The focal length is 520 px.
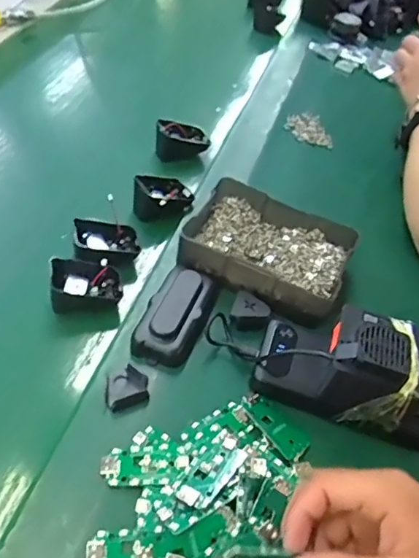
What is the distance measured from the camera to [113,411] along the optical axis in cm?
41.3

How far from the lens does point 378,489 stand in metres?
0.278

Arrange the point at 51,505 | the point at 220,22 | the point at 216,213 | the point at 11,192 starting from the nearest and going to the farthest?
1. the point at 51,505
2. the point at 216,213
3. the point at 11,192
4. the point at 220,22

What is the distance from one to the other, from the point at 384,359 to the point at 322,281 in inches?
5.33

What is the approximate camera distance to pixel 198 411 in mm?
431

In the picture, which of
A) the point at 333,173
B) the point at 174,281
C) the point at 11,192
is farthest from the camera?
the point at 11,192

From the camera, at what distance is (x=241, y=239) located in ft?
1.862

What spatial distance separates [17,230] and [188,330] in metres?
0.486

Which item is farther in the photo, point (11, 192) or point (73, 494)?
point (11, 192)

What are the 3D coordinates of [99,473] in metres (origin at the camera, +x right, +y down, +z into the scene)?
(-0.082, 0.145, 0.375)

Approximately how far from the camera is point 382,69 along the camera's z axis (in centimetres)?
92.5

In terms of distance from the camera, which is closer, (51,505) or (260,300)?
(51,505)

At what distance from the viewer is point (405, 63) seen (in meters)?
0.733

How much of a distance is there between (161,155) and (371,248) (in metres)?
0.281

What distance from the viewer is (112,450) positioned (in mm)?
389

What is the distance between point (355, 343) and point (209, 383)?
0.130 meters

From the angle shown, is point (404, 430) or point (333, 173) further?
point (333, 173)

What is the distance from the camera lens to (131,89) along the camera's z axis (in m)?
1.154

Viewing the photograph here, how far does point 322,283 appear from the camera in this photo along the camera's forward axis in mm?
518

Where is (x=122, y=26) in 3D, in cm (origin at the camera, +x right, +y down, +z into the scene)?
(-18.5, -52.8, 113.1)

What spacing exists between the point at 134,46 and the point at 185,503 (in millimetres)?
1016

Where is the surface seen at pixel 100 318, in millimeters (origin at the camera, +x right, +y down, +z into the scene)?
(-107, 39, 504)

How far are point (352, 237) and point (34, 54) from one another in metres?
0.685
